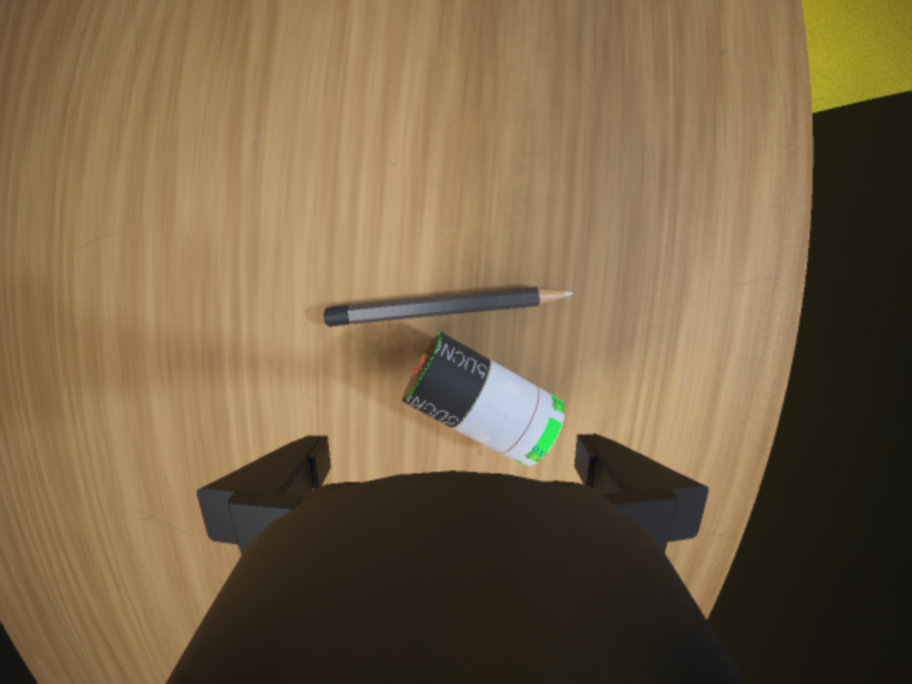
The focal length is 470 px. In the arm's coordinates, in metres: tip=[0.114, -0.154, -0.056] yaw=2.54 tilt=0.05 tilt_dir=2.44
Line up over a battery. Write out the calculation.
Battery: at (485, 401)
Going straight down, the gripper lands at: (447, 409)
Gap right in the picture ≈ 0.014 m
Gap up in the picture ≈ 0.002 m
Picture right, in the arm's axes = (cos(yaw), sin(yaw)) = (cos(2.54), sin(2.54)) = (-0.824, 0.566)
Picture up, in the arm's axes = (-sin(yaw), cos(yaw)) = (-0.566, -0.824)
Move = gap right × picture right + gap up × picture up = 0.014 × (-0.824, 0.566) + 0.002 × (-0.566, -0.824) = (-0.013, 0.006) m
New position = tip + move = (0.114, -0.154) + (-0.013, 0.006) = (0.101, -0.148) m
Length of the move = √((-0.013)² + 0.006²) = 0.014 m
Already lined up (within 0.02 m)? 0.014 < 0.02, so yes
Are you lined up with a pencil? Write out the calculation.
Pencil: at (439, 305)
Going straight down, the gripper lands at: (447, 409)
Gap right in the picture ≈ -0.002 m
Gap up in the picture ≈ 0.037 m
Picture right, in the arm's axes = (cos(yaw), sin(yaw)) = (cos(2.54), sin(2.54)) = (-0.824, 0.566)
Picture up, in the arm's axes = (-sin(yaw), cos(yaw)) = (-0.566, -0.824)
Move = gap right × picture right + gap up × picture up = -0.002 × (-0.824, 0.566) + 0.037 × (-0.566, -0.824) = (-0.019, -0.032) m
New position = tip + move = (0.114, -0.154) + (-0.019, -0.032) = (0.095, -0.186) m
Length of the move = √((-0.019)² + (-0.032)²) = 0.037 m
Lined up (within 0.02 m)? 0.037 ≥ 0.02, so no
